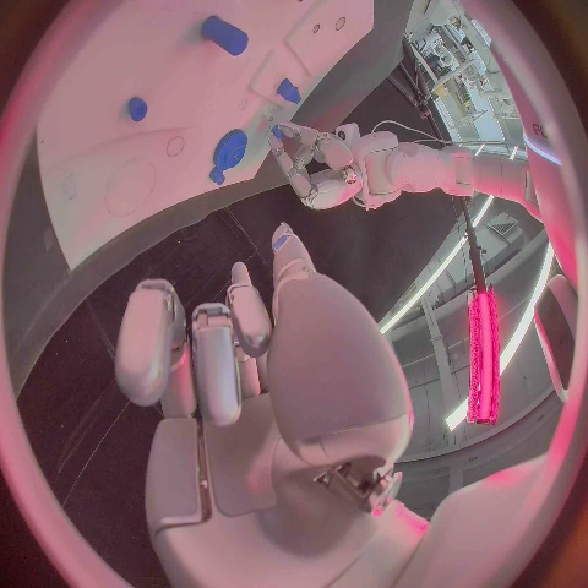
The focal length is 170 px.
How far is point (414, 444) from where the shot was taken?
1603 millimetres

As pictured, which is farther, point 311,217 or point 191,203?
point 311,217

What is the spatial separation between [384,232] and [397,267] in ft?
0.787

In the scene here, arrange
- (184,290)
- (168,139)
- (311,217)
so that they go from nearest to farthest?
(168,139) < (184,290) < (311,217)

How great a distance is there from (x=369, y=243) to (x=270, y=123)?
0.804 meters

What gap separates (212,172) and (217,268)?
602 millimetres

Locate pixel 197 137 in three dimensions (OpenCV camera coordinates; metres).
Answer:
(-0.112, -0.156, 0.154)

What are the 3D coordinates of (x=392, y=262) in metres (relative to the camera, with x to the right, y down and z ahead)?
(0.663, -0.156, 0.915)

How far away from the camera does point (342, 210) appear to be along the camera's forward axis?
796mm

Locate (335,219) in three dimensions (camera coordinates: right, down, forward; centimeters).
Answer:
(25.1, -31.3, 82.3)

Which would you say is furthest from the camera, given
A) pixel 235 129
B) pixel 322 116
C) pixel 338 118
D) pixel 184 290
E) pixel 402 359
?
pixel 402 359

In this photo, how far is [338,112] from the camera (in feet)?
1.357

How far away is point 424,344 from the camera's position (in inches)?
89.28

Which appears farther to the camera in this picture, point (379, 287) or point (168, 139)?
point (379, 287)

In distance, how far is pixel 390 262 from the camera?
91.7 centimetres

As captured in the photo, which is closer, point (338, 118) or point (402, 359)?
point (338, 118)

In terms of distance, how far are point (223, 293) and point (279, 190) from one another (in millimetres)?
499

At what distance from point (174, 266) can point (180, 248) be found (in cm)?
7.3

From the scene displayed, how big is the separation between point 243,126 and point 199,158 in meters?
0.080

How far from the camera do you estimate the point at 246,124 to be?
0.203m

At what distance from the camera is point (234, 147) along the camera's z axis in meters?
0.208

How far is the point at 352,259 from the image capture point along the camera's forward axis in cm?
92.2

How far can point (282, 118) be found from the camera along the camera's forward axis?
255 millimetres
